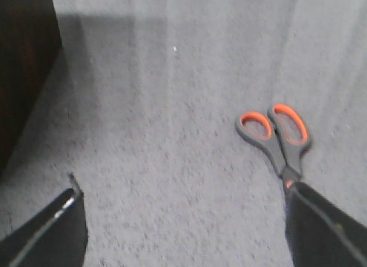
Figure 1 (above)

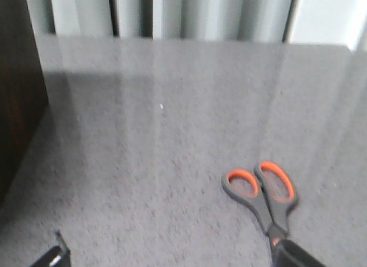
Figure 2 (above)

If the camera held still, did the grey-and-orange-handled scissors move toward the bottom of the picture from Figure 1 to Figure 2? yes
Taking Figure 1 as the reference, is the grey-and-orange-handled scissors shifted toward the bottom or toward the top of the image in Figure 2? toward the bottom
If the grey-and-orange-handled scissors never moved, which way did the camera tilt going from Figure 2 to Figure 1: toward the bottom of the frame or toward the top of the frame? toward the bottom of the frame
